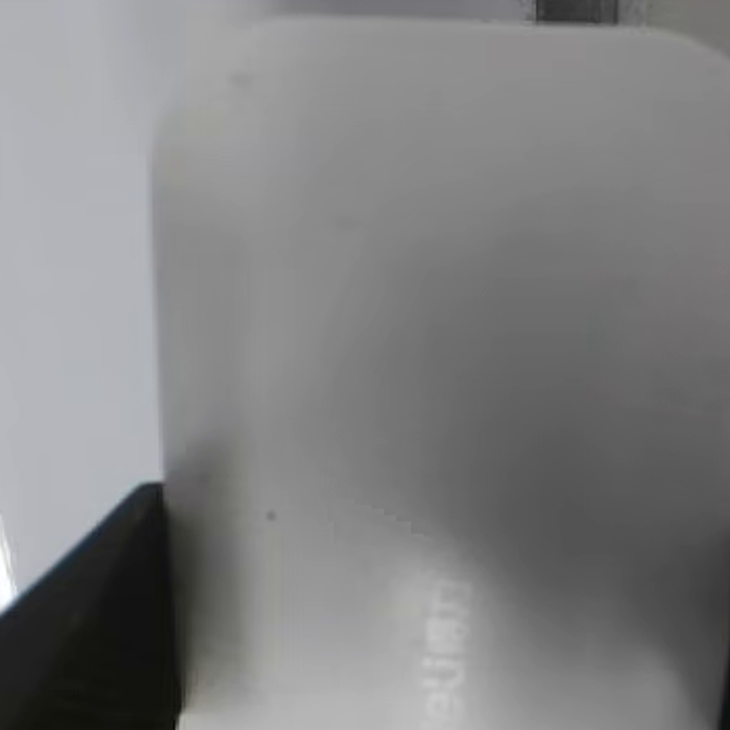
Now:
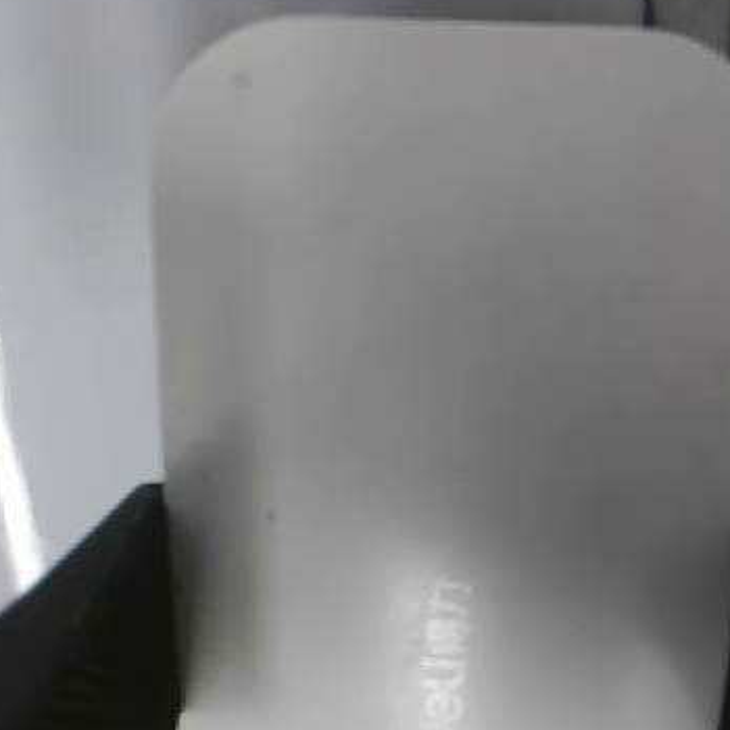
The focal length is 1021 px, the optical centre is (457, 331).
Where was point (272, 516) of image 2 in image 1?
moved
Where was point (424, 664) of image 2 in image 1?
moved
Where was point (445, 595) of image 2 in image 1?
moved
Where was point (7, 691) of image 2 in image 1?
on the gripper
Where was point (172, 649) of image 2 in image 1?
on the gripper
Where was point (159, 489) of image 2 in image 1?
on the gripper
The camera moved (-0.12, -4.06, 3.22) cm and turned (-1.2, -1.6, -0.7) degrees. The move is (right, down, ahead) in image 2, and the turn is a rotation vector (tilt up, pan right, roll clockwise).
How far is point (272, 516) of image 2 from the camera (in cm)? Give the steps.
Match in image 1: it moved, so can't triangulate
Depth: about 10.3 cm
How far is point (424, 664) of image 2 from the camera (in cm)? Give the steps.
Match in image 1: it moved, so can't triangulate
Depth: about 10.6 cm
